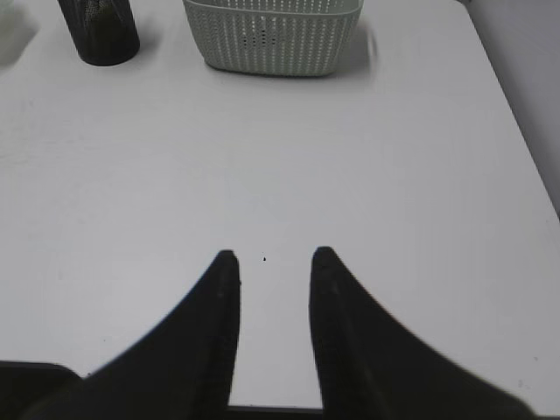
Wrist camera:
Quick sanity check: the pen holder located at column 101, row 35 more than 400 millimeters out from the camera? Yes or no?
yes

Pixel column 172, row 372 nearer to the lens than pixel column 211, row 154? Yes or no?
yes

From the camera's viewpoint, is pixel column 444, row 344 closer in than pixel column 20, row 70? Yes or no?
yes

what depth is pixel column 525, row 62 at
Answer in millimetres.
510 millimeters

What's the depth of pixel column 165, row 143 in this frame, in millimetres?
440 millimeters

